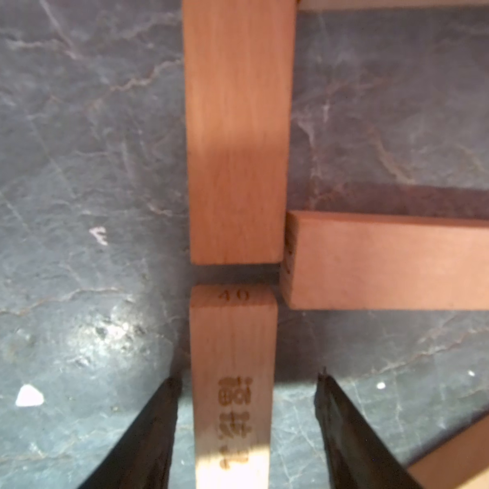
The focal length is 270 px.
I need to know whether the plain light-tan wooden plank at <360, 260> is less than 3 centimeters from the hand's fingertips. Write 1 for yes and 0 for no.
0
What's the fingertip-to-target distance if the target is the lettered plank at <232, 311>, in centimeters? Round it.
Estimated at 4 centimeters.
